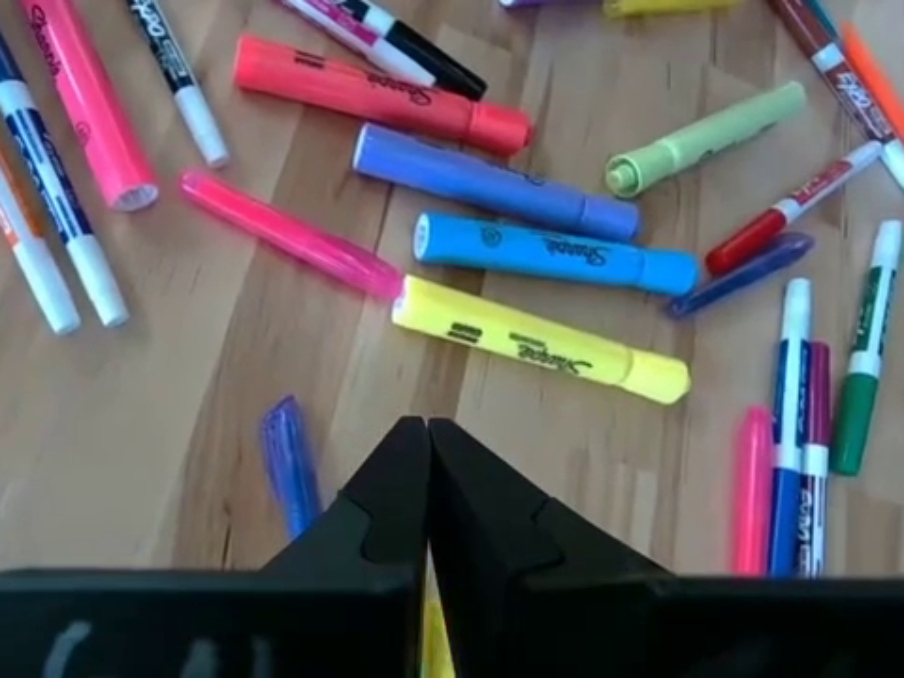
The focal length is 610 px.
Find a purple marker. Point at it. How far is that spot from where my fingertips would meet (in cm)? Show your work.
Where the fingertips would meet: pixel (435, 452), depth: about 11.0 cm
Purple marker: pixel (398, 159), depth: about 23.0 cm
Forward = object depth - fingertip depth = 23.0 - 11.0 = 12.0 cm
Right of the fingertips: about -0.3 cm
Down from the fingertips: about -8.9 cm
Distance = sqrt(forward^2 + right^2 + down^2) = sqrt(12.0^2 + (-0.3)^2 + (-8.9)^2) = 14.9 cm
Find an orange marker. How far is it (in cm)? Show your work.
Pixel: (281, 72)
Edges: (236, 58), (527, 140)
Apparent span = sqrt((527 - 236)^2 + (140 - 58)^2) = 302 px
Actual span: about 11.7 cm
Distance from the camera = focal length * actual span / apparent span = 610 * 11.7 / 302 = 23.6 cm
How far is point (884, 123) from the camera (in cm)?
31.6
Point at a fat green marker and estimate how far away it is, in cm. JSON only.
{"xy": [857, 402], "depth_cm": 26.5}
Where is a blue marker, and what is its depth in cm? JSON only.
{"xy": [456, 242], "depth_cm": 22.7}
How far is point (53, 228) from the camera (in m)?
0.20
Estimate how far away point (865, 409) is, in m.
0.26
